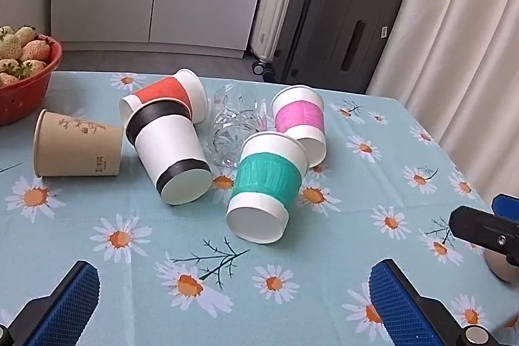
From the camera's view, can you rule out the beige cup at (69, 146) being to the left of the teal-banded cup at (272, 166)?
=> no
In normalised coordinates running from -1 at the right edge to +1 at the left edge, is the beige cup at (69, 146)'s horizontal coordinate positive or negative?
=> positive
